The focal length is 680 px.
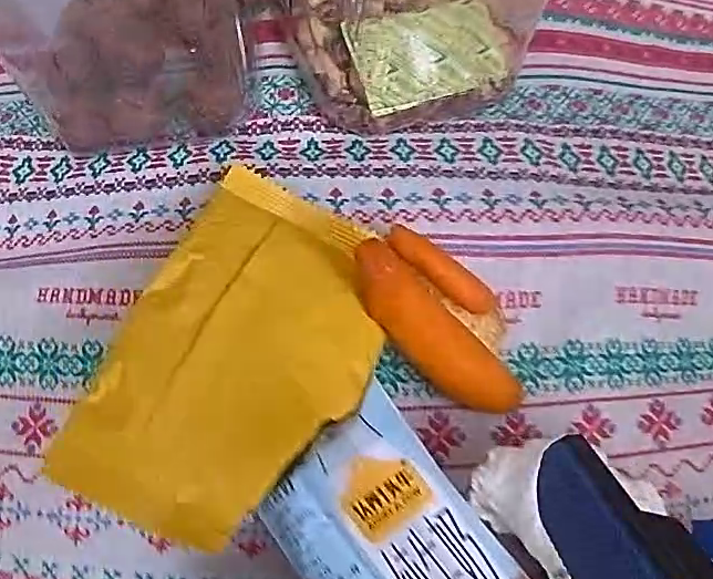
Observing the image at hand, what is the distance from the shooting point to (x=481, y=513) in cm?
19.3

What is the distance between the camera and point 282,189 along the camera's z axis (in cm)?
23.7

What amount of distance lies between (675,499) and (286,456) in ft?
0.500

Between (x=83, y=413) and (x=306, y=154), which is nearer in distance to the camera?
(x=83, y=413)

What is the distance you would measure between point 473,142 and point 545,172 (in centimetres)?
3.2

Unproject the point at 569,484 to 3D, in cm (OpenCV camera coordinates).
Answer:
(3.4, 3.1, 10.1)

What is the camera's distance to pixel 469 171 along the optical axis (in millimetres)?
261

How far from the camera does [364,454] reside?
0.608ft

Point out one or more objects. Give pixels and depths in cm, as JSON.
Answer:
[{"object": "patterned table", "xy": [665, 216], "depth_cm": 26.3}, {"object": "light blue milk carton", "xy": [400, 570], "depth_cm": 16.4}, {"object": "yellow wrapper", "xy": [223, 382], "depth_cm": 17.4}]

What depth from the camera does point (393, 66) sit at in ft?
0.847

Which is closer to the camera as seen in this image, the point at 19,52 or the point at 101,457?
the point at 101,457

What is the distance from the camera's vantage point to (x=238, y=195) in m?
0.231

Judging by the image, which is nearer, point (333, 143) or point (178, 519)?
point (178, 519)

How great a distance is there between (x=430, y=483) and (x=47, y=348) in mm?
141

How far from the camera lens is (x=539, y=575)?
0.616ft

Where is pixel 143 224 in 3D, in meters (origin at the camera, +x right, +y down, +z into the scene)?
(-0.080, -0.024, 0.247)

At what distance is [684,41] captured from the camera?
314mm
